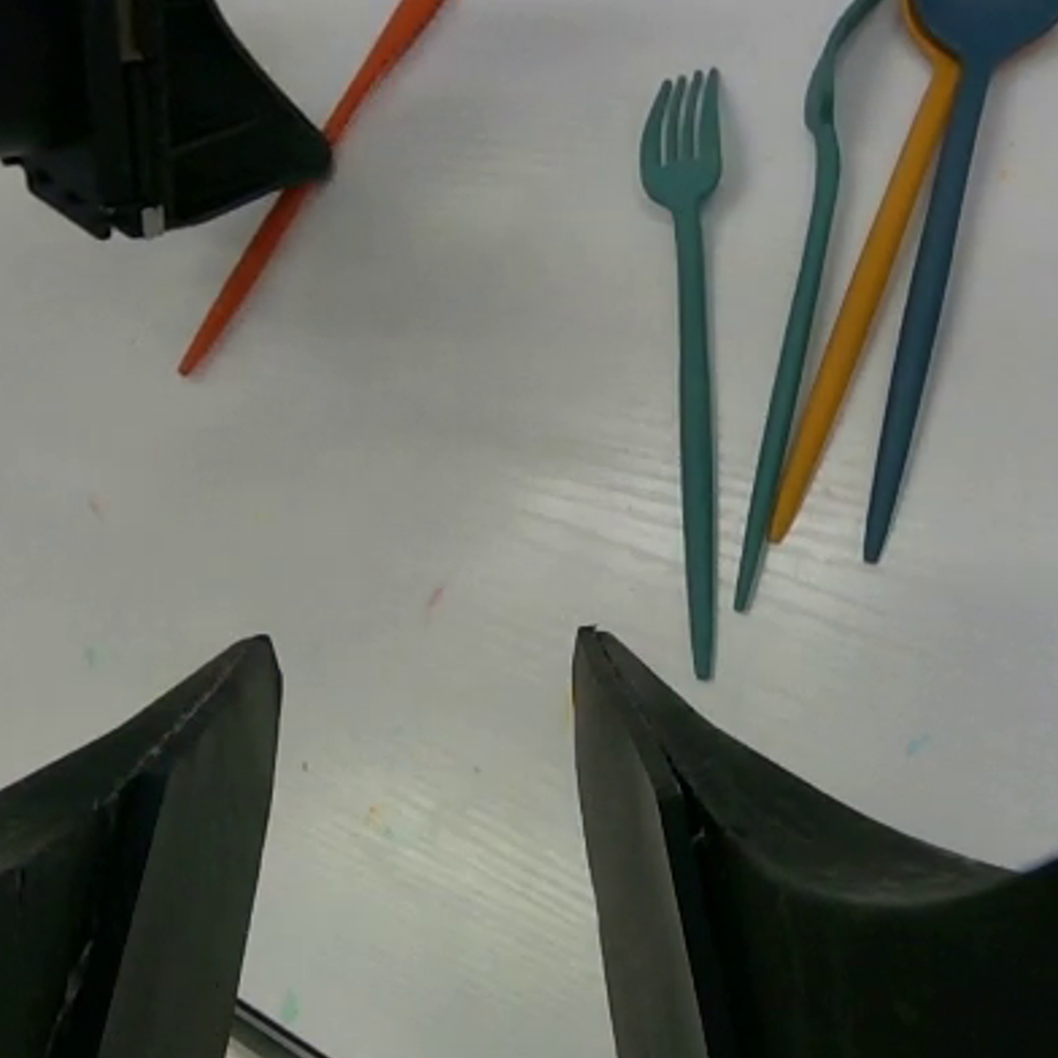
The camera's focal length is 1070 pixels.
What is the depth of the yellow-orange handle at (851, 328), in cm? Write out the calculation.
Actual size ≈ 13.2 cm
Edges: (773, 541), (951, 60)
Size in the image = sqrt((951 - 773)^2 + (541 - 60)^2) = 513 px
Distance from the camera = focal length * actual size / size in the image = 1070 * 13.2 / 513 = 27.5 cm
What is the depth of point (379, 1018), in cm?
30.4
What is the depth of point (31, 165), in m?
0.309
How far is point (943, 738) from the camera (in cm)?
25.1
